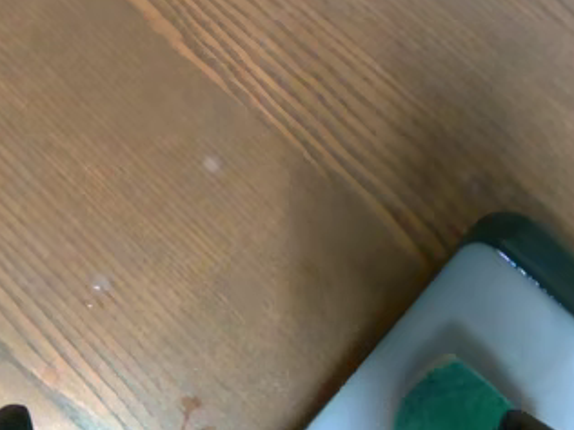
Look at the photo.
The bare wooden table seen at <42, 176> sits thirty-three centimetres from the camera.
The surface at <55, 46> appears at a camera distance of thirty-six centimetres.
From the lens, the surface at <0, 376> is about thirty centimetres away.
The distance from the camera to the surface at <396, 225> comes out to thirty-five centimetres.
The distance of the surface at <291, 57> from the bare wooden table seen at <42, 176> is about seventeen centimetres.
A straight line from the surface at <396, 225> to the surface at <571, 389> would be thirteen centimetres long.
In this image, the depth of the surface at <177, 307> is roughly thirty-two centimetres.
